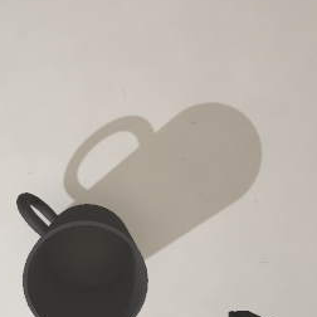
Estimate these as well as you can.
### Please report the distance between the lens and the mug near [82, 271]. Give it in centimetres.
approx. 31.1 centimetres

### Could you estimate how far pixel [248, 35] is from the camera? Give it in centimetres.
approx. 35.5 centimetres

### Can you estimate how far pixel [163, 150] is from the mug near [82, 271]? Give it in centimetres.
approx. 14.9 centimetres

